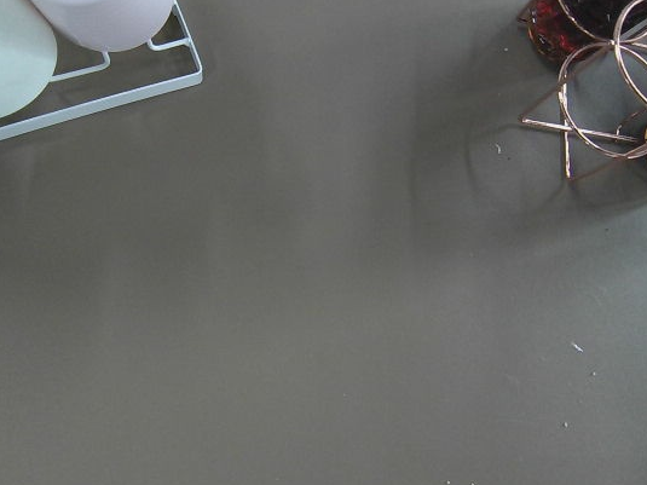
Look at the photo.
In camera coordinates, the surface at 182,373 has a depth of 35.6 cm.
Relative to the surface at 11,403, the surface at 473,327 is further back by 6.5 cm.
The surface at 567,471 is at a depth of 39.2 cm.
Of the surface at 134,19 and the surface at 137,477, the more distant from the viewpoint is the surface at 137,477.
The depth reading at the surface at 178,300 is 36.4 cm.
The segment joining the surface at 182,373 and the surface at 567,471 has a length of 27.2 cm.
